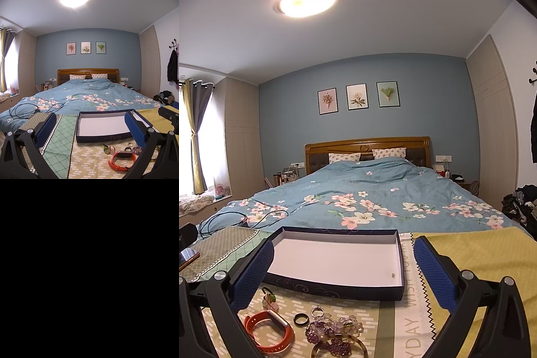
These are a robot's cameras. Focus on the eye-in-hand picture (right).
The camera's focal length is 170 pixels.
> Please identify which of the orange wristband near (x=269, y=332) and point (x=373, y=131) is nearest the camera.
The orange wristband near (x=269, y=332)
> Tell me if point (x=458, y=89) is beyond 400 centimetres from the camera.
No
